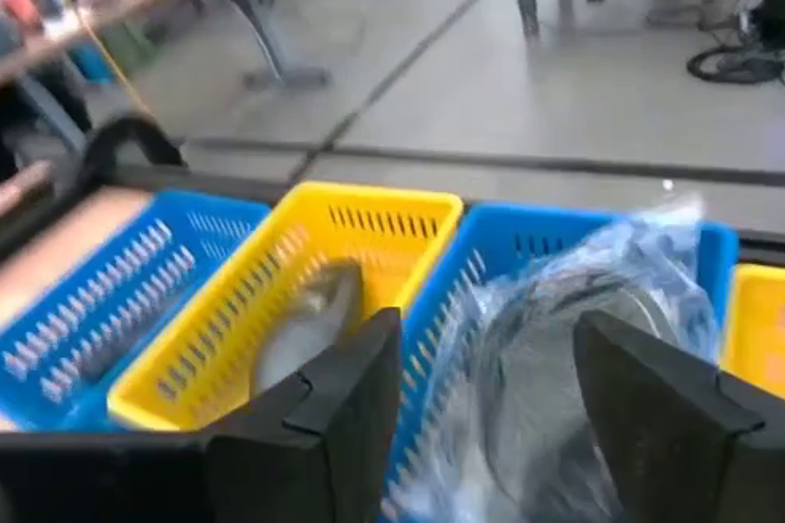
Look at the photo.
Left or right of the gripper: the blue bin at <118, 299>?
Left.
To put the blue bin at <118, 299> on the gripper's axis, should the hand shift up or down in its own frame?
Down.
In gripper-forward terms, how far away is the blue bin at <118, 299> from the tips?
7.6 in.
